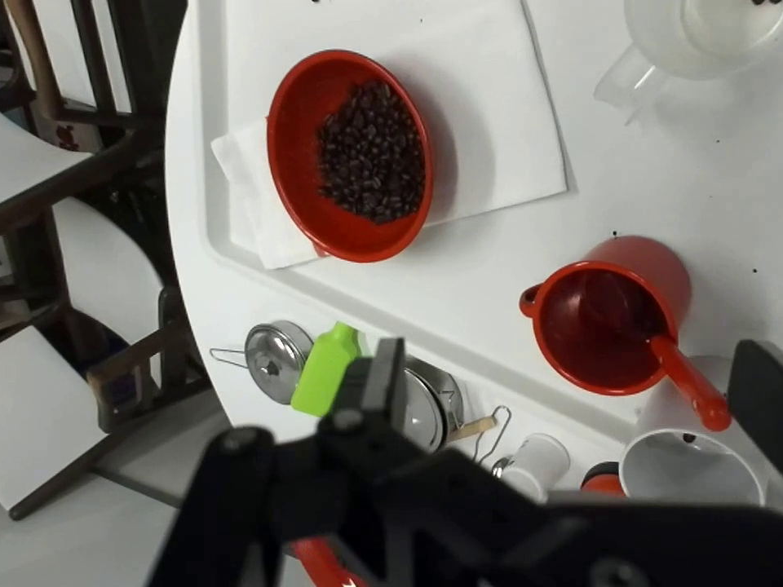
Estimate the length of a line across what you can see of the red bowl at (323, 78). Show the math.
Real size: about 15.8 cm
Edge pixels: (316, 53), (384, 258)
Apparent size = sqrt((384 - 316)^2 + (258 - 53)^2) = 216 px
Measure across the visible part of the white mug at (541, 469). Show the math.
Real size: about 4.1 cm
Edge pixels: (517, 451), (557, 481)
Apparent size = sqrt((557 - 517)^2 + (481 - 451)^2) = 50 px
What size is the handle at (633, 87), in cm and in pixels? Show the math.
Real size: about 3.5 cm
Edge pixels: (611, 68), (651, 103)
Apparent size = sqrt((651 - 611)^2 + (103 - 68)^2) = 53 px
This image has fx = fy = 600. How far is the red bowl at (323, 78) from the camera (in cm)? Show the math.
Distance = focal length * real size / apparent size = 600 * 15.8 / 216 = 43.9 cm
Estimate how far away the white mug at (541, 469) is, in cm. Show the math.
Distance = focal length * real size / apparent size = 600 * 4.1 / 50 = 49.2 cm
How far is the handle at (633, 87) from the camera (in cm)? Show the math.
Distance = focal length * real size / apparent size = 600 * 3.5 / 53 = 39.6 cm
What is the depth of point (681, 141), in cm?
38.2
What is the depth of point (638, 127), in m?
0.393
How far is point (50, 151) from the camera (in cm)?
120.8
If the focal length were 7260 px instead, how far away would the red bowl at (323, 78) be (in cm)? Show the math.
Distance = focal length * real size / apparent size = 7260 * 15.8 / 216 = 531.1 cm
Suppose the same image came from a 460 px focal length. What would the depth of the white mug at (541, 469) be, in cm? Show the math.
Distance = focal length * real size / apparent size = 460 * 4.1 / 50 = 37.7 cm
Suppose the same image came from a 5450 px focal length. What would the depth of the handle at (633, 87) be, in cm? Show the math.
Distance = focal length * real size / apparent size = 5450 * 3.5 / 53 = 359.9 cm
